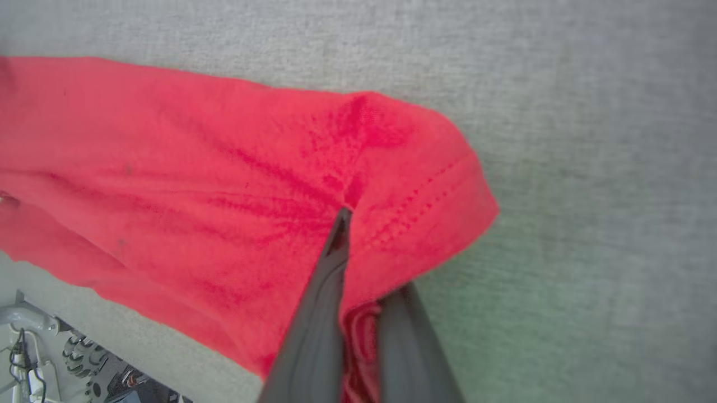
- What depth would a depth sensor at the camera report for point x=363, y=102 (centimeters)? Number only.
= 9.5
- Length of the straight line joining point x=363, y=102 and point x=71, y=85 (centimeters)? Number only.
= 18.4
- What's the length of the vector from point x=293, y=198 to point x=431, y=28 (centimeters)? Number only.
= 8.2
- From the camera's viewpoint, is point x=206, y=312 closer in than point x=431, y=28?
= no
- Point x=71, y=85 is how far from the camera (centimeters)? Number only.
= 15.3
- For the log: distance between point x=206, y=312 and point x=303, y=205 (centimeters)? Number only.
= 7.6
